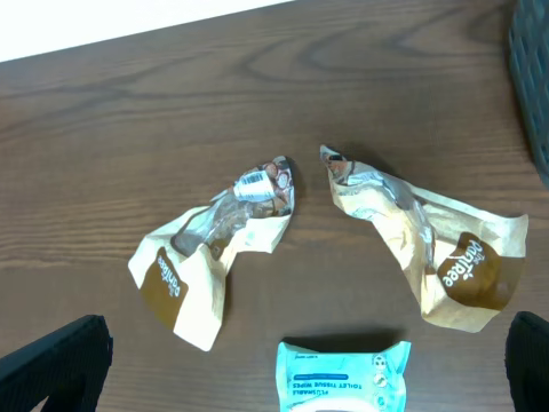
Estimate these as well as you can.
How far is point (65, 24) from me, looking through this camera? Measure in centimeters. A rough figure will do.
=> 57cm
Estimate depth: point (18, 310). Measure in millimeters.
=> 470mm
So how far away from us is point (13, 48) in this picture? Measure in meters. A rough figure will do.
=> 0.61m
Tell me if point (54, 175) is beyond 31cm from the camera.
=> yes
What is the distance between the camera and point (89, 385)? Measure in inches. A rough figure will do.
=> 4in
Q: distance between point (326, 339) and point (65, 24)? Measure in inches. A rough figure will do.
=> 23in
